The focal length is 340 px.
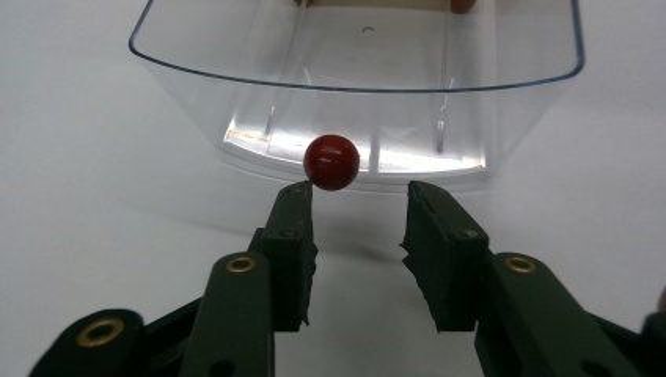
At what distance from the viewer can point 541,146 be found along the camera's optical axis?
0.461ft

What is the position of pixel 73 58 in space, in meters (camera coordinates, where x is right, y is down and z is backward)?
(-0.157, -0.079, -0.206)

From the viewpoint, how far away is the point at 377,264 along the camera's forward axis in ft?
0.392

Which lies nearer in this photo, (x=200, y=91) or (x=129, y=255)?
(x=129, y=255)

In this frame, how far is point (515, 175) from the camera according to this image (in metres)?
0.134

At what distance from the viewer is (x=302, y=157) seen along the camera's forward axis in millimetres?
149

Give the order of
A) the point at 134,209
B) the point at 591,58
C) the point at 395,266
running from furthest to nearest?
the point at 591,58
the point at 134,209
the point at 395,266

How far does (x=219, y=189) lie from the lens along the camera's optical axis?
14.4 centimetres

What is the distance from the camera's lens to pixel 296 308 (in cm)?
7.1

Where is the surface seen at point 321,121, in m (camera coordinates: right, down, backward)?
(-0.005, -0.031, -0.159)

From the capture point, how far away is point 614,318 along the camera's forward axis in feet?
0.344

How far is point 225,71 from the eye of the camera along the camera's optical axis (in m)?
0.187

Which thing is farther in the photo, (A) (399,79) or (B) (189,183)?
(A) (399,79)

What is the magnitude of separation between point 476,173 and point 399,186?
31 mm

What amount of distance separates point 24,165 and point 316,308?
15.6 centimetres

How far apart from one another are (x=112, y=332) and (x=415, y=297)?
0.284ft

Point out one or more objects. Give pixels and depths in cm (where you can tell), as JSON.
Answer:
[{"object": "red knob", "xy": [330, 162], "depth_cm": 10.0}, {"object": "clear plastic drawer", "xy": [357, 87]}]

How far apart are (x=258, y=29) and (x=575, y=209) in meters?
0.188
